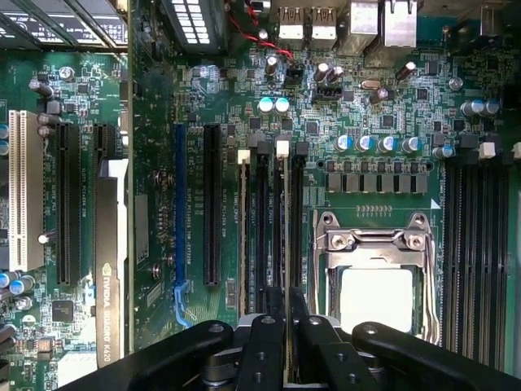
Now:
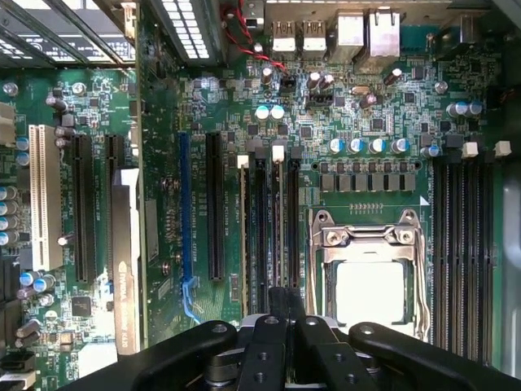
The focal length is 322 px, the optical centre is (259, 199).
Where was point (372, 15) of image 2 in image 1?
[387, 2]
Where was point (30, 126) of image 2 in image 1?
[10, 112]
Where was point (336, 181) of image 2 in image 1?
[343, 180]
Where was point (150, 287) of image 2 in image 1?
[138, 293]
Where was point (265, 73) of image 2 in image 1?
[270, 63]
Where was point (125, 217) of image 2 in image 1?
[112, 213]
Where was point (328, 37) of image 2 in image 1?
[338, 26]
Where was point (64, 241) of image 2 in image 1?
[45, 239]
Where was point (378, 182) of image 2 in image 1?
[388, 182]
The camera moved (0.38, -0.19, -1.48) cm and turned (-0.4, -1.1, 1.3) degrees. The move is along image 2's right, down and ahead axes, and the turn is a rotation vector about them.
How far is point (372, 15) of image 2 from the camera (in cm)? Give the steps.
Same point in image 1: (387, 2)
Lens distortion: small
Without the rotation = (387, 2) rotated by (0.4, 1.1, -1.3) degrees = (390, -6)
Disparity in y = -6 − 15 = -21 px
Pixels from centre = -6 − 199 = -205 px
Depth = (focal length × move down − pixels from centre × move ahead) ÷ disparity = (322 × (-0.19) − (-205) × (-1.48)) ÷ (-21) = (-61.18 − 303.4) ÷ (-21) = -364.58 ÷ (-21) = 17.4 cm
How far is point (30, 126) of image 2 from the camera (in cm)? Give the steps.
Same point in image 1: (10, 112)
Lens distortion: small
Without the rotation = (10, 112) rotated by (0.4, 1.1, -1.3) degrees = (17, 116)
Disparity in x = 17 − 30 = -13 px
Pixels from centre = 17 − 259 = -242 px
Depth = (focal length × move right − pixels from centre × move ahead) ÷ disparity = (322 × 0.38 − (-242) × (-1.48)) ÷ (-13) = (122.36 − 358.16) ÷ (-13) = -235.8 ÷ (-13) = 18.1 cm
